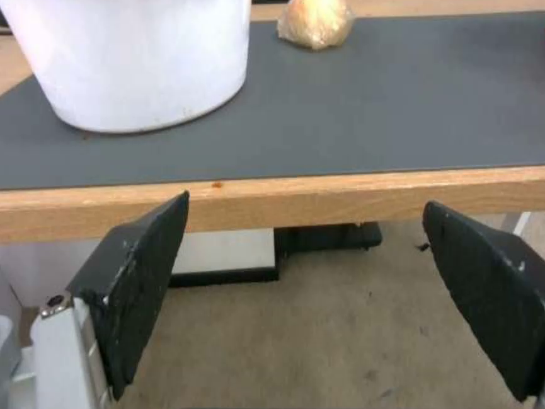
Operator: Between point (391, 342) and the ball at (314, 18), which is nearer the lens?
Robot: the ball at (314, 18)
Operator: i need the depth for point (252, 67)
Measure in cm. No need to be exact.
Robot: 38cm
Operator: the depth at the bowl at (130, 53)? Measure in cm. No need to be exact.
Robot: 23cm
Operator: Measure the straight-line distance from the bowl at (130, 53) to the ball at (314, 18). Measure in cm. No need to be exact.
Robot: 24cm
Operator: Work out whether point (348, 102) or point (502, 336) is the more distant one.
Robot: point (348, 102)
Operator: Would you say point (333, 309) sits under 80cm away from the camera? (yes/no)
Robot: no
